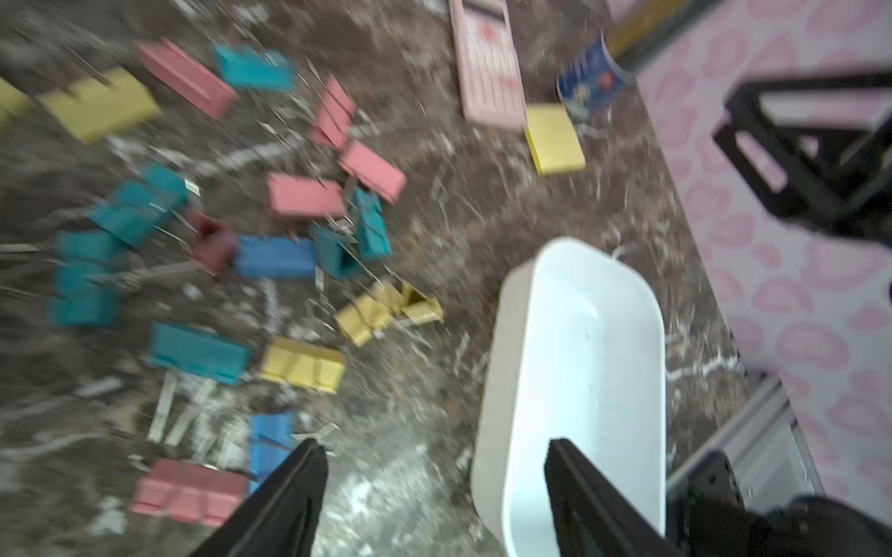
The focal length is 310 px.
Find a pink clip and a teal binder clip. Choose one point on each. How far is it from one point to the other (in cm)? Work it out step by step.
Pink clip: at (168, 64), depth ≈ 22.2 cm
Teal binder clip: at (373, 240), depth ≈ 25.8 cm
Difference in the image plane ≈ 17.9 cm
Depth difference = 25.8 - 22.2 = 3.6 cm
Total distance = sqrt(difference in the image plane^2 + depth difference^2) = sqrt(17.9^2 + 3.6^2) = 18.3 cm
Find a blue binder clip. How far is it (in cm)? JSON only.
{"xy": [249, 68], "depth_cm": 24.2}
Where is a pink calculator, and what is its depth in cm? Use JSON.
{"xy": [494, 103], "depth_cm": 34.3}
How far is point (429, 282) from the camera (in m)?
0.288
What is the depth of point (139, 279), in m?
0.205
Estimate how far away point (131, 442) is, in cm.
18.8
